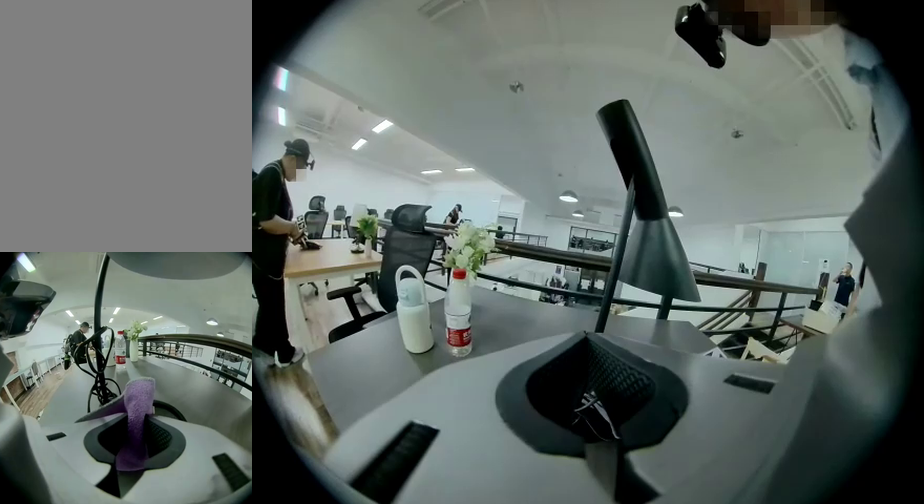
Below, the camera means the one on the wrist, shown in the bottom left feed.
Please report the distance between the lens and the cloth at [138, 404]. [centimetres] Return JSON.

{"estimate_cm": 9.7}

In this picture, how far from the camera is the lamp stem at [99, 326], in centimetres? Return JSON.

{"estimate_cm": 10.1}

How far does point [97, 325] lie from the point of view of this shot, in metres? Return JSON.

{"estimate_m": 0.098}

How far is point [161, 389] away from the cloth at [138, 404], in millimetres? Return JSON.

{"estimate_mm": 199}

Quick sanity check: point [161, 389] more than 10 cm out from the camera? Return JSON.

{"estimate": true}

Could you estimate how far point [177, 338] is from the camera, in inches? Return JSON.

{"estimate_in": 21.0}

